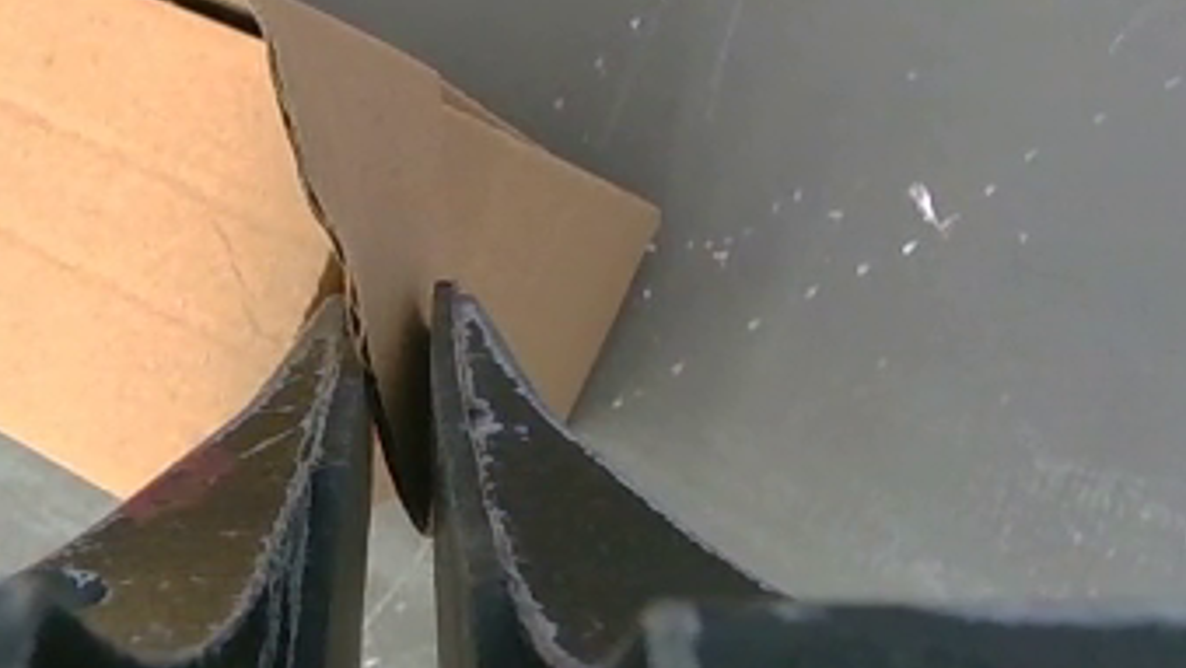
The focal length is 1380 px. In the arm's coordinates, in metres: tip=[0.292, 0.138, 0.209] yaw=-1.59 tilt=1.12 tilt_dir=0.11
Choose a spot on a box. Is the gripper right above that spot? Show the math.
Box: pixel (54, 162)
Going straight down, the gripper lands at: (626, 402)
Offset right in the picture ≈ -0.052 m
Offset up in the picture ≈ 0.023 m
Picture right, in the arm's axes = (cos(yaw), sin(yaw)) = (cos(-1.59), sin(-1.59)) = (-0.019, -1.000)
Picture up, in the arm's axes = (-sin(yaw), cos(yaw)) = (1.000, -0.019)
Move = offset right · picture right + offset up · picture up = -0.052 · (-0.019, -1.000) + 0.023 · (1.000, -0.019) = (0.024, 0.052) m
Target = tip + move = (0.292, 0.138) + (0.024, 0.052) = (0.316, 0.190) m
Distance to move = √(0.024² + 0.052²) = 0.057 m
Lined up (within 0.02 m)? 0.057 ≥ 0.02, so no
